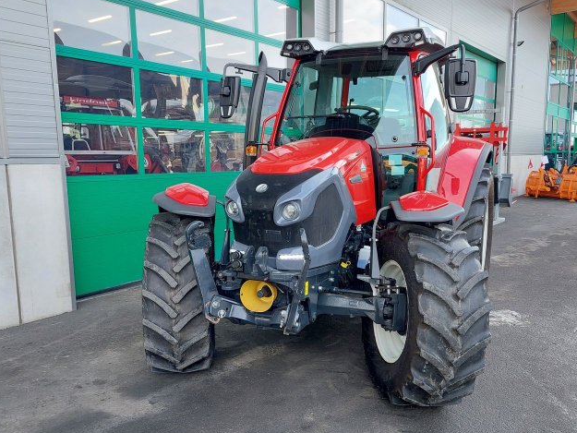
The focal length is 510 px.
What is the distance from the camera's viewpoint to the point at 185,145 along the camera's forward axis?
612cm

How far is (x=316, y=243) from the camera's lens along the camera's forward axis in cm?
294

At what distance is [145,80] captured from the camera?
5624 millimetres

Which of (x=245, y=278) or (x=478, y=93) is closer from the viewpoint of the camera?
(x=245, y=278)

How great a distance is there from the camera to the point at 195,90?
619 centimetres

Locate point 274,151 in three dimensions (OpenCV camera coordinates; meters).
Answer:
(-0.09, -0.43, 3.44)

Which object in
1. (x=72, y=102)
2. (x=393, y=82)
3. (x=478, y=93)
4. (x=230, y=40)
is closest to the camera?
(x=393, y=82)

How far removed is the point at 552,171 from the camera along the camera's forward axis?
14790mm

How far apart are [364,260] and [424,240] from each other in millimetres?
539

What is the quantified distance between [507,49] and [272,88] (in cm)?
984

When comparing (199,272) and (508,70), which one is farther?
(508,70)

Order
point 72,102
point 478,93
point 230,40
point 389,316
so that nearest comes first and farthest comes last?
1. point 389,316
2. point 72,102
3. point 230,40
4. point 478,93

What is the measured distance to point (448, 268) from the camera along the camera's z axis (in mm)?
2642

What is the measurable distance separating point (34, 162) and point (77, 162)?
0.58m

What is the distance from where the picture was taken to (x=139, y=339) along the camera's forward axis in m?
4.04

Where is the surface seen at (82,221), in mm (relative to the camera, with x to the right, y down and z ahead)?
(-1997, 48, 5067)

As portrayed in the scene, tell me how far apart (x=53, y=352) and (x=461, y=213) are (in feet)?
10.0

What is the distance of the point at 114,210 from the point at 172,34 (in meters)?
2.10

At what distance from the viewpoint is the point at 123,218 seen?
5.44 metres

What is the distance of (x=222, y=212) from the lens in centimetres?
662

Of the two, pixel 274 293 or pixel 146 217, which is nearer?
pixel 274 293

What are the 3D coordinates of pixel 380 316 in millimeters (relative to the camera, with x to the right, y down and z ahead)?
(510, 551, 2811)

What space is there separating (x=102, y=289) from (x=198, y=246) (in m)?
2.60
